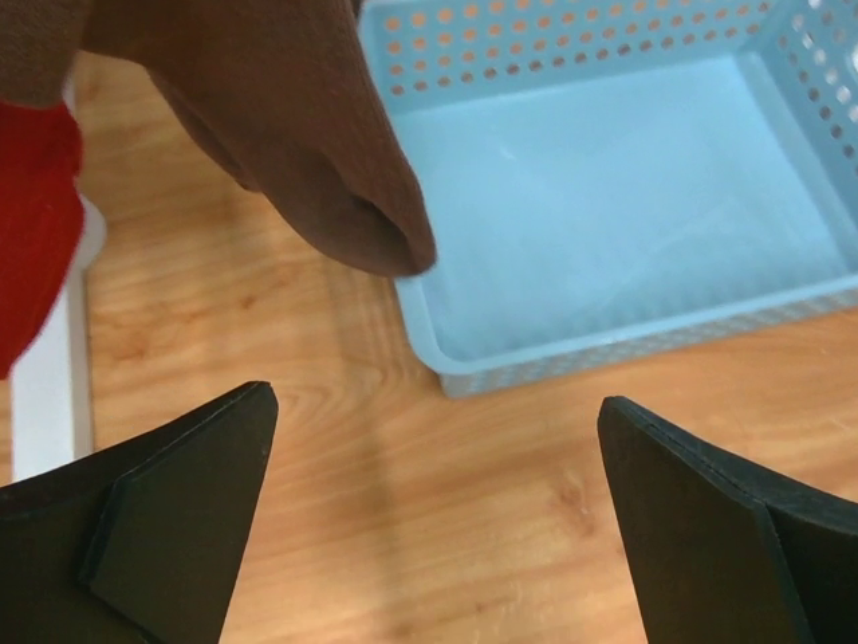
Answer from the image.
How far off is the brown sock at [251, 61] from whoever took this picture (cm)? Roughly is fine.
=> 16 centimeters
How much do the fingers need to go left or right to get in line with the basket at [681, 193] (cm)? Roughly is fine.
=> right: 15 centimeters
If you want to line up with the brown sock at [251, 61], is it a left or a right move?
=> left
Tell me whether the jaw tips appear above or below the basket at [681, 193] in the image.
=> below
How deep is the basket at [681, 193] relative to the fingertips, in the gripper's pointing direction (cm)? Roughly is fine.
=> 21 centimeters
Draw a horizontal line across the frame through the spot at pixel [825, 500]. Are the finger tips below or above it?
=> above
